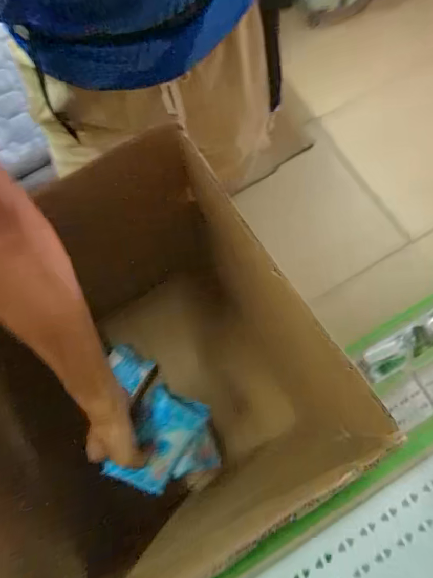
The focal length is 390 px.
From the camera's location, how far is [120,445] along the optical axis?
473mm

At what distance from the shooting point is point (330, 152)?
1.519 m

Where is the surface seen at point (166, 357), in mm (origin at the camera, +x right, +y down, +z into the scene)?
(-105, 145, 817)

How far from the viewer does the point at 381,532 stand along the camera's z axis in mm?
368

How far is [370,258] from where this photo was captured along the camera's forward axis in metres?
1.500

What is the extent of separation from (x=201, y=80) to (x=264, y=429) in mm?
635

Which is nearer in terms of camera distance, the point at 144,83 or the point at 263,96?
the point at 144,83

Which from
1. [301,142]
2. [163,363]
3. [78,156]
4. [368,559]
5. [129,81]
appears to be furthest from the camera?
[301,142]

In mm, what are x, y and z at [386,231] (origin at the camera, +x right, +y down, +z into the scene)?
(654, -221, 1492)

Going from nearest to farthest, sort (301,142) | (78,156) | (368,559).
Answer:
(368,559)
(78,156)
(301,142)

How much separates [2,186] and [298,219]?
1.352 metres

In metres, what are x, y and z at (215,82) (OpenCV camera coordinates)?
(-0.001, -0.294, 0.555)

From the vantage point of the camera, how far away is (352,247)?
152.8 cm

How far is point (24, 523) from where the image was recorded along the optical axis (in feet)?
1.828

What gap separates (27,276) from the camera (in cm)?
34.0

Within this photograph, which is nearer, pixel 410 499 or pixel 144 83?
pixel 410 499

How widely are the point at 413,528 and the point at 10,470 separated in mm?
538

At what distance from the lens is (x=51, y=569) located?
0.563 m

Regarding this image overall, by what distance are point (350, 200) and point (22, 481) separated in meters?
1.401

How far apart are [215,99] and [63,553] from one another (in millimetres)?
728

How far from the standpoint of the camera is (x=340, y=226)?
60.70 inches

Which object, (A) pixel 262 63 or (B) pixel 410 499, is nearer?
(B) pixel 410 499

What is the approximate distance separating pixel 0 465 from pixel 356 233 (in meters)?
1.376
